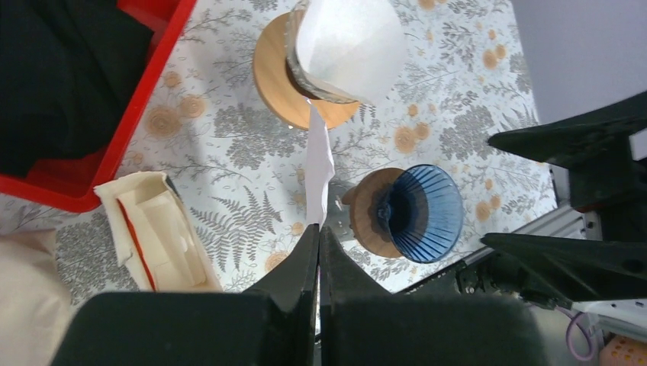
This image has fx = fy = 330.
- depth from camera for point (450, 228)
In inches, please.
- That's 13 in.
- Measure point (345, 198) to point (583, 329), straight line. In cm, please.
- I get 69 cm.
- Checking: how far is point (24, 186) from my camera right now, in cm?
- 28 cm, roughly.
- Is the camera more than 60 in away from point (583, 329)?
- No.
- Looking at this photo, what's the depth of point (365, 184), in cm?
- Close to 35 cm.
